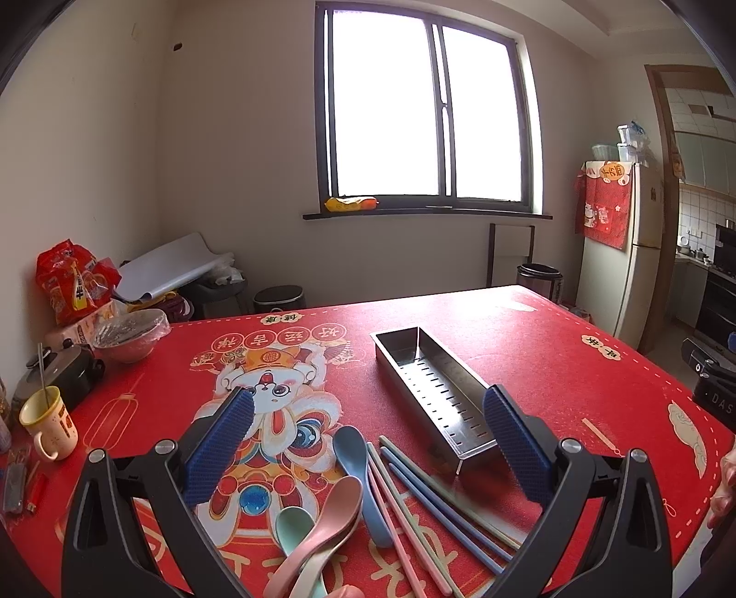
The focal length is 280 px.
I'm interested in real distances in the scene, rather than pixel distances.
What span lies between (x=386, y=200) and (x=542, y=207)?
1.067 m

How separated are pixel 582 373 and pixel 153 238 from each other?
1.622m

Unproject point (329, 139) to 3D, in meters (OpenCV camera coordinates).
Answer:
(-0.187, -0.864, 1.278)

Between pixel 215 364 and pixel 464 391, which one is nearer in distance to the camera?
pixel 464 391

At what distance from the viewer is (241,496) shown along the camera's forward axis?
8.88 inches

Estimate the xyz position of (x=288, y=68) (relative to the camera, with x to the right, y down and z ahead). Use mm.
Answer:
(-389, -1194, 1009)

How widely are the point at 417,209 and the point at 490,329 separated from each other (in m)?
0.985

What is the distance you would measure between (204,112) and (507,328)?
1551mm

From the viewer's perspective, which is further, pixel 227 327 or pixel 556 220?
pixel 556 220

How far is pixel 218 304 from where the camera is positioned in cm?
115.9

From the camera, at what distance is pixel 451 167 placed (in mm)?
1445

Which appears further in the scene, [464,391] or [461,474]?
[464,391]

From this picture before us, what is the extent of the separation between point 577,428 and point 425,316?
412 mm

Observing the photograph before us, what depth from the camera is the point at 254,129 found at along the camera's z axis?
3.588 ft

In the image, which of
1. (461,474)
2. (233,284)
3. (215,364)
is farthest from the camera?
(233,284)

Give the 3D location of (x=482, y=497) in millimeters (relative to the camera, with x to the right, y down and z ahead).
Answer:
(115, 190, 217)

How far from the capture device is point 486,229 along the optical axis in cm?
149.9

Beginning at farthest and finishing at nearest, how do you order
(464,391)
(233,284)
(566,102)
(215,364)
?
(566,102) → (233,284) → (215,364) → (464,391)

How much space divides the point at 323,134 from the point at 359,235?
0.563m

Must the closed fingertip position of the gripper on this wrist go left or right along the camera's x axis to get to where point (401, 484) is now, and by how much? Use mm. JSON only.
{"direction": "right", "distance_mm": 37}

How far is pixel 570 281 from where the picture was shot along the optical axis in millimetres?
1716

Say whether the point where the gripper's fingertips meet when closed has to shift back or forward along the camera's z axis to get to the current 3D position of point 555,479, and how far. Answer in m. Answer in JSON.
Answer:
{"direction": "back", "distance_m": 0.075}

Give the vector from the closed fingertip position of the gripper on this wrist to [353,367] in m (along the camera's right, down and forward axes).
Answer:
(-0.020, 0.066, 0.327)

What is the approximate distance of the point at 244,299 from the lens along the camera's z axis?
52.66 inches

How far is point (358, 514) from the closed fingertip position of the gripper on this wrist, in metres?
0.156

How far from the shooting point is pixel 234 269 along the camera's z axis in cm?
110.8

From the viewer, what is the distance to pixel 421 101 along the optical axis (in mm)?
1297
